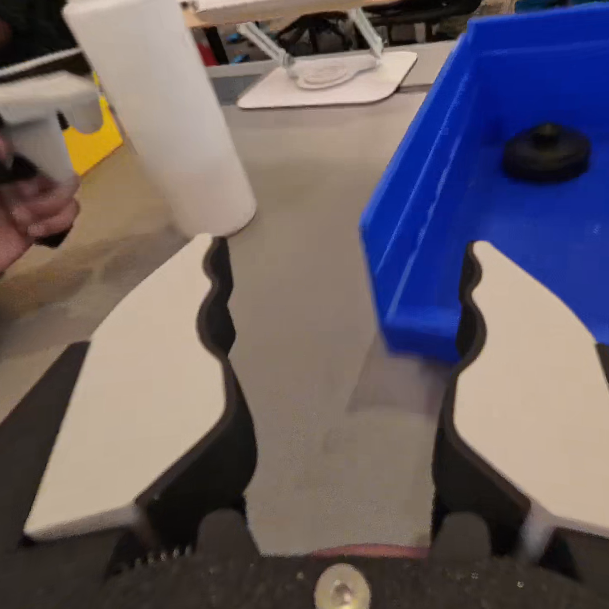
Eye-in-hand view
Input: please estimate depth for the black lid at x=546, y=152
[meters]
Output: 0.331 m.
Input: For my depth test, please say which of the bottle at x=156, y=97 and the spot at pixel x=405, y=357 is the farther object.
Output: The bottle at x=156, y=97.
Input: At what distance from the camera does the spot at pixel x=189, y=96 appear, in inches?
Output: 13.1 in.
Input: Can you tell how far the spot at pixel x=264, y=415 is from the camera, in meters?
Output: 0.264 m.
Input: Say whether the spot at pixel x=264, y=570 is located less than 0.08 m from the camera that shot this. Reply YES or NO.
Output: YES.
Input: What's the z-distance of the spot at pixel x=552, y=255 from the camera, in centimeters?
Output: 28.5 cm.
